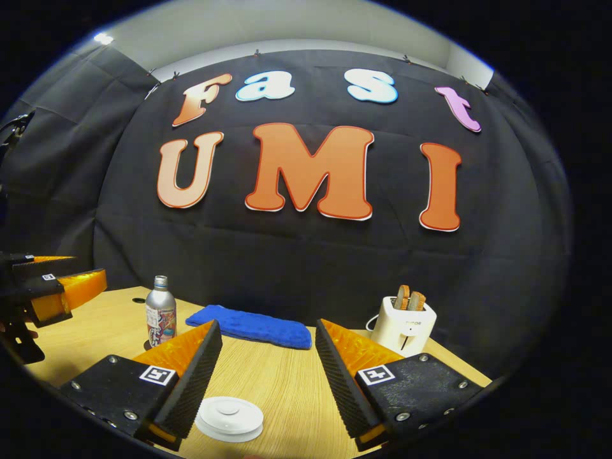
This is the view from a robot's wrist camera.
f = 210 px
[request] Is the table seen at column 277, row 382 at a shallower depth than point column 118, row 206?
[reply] yes
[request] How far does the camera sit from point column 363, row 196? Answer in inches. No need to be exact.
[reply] Roughly 20 in from the viewpoint.
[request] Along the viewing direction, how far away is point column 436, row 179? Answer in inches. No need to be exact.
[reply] Depth: 18 in.
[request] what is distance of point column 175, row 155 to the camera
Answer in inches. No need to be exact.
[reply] It's roughly 24 in from the lens.
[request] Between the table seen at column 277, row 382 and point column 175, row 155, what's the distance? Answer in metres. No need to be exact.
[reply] About 0.85 m.
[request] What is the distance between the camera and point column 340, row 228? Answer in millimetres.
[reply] Depth: 530 mm.
